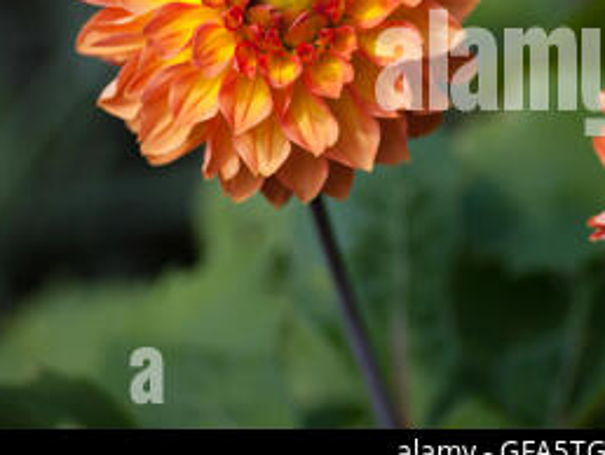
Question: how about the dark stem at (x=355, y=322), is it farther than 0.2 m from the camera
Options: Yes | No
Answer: Yes

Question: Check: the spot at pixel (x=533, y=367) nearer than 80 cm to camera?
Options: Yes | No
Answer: Yes

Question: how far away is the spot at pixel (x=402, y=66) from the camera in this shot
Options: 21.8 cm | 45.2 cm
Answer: 45.2 cm

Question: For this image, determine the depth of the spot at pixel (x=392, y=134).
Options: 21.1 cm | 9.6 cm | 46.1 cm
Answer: 46.1 cm

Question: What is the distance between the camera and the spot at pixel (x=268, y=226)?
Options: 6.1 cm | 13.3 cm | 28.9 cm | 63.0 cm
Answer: 63.0 cm

